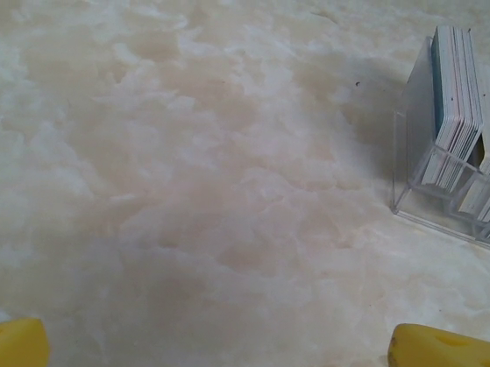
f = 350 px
Calculate the gripper-frame translation, excluding approach, that aligns the gripper with the credit cards located at (x=453, y=96).
=> Right by 12.4cm, up by 4.8cm.
In gripper-forward terms, how far away is the credit cards located at (x=453, y=96) from the tips?
=> 12.1cm.
